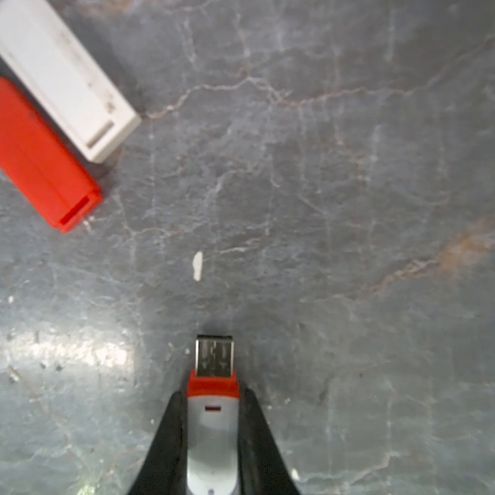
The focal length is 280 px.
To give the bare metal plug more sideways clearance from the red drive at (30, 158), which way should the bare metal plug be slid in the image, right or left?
right
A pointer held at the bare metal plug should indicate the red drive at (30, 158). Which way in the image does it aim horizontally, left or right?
left
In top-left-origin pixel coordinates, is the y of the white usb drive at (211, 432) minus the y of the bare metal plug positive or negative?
positive
